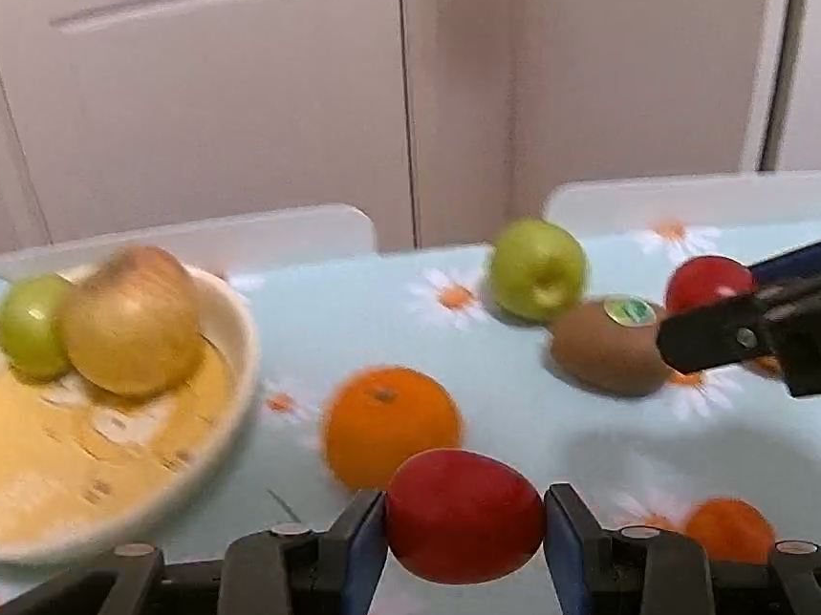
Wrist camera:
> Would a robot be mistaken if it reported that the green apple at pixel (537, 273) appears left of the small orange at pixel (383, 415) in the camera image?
Yes
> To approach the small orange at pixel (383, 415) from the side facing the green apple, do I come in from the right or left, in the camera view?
Right
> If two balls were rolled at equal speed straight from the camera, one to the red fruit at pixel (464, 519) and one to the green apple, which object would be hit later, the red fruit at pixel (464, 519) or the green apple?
The green apple
